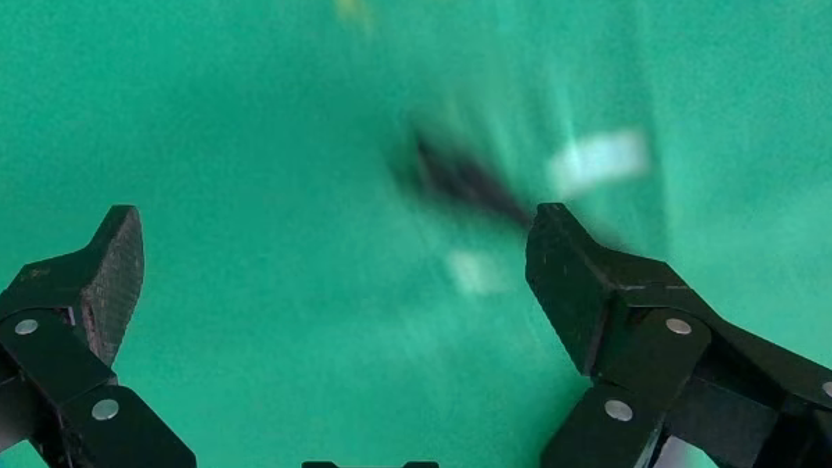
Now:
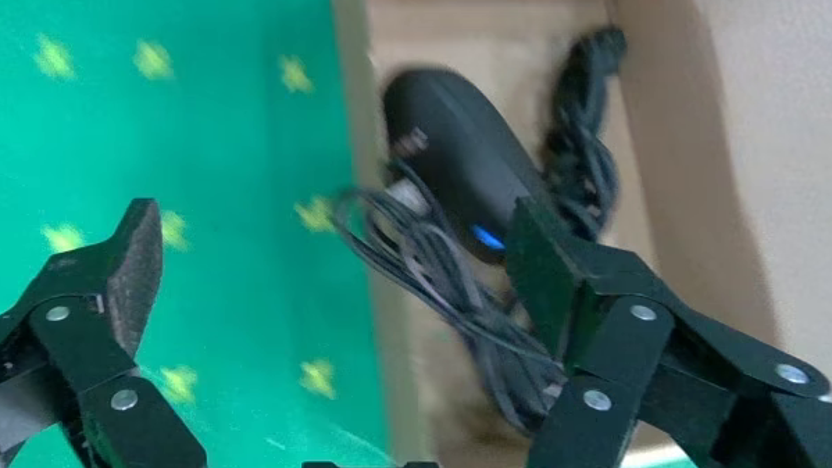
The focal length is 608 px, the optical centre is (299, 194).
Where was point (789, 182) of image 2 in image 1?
out of view
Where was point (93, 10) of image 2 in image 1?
out of view
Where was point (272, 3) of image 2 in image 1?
out of view
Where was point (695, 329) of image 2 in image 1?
on the gripper
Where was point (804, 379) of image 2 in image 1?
on the gripper
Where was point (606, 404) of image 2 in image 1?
on the gripper
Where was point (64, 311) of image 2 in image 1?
on the gripper
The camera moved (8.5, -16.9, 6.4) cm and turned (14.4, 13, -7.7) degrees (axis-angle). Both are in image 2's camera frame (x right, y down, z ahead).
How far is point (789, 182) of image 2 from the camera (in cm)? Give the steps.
In image 1: out of view, so can't triangulate
Estimated depth ≈ 26.5 cm
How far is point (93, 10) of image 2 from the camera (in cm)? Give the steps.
In image 1: out of view, so can't triangulate
Estimated depth ≈ 26.9 cm
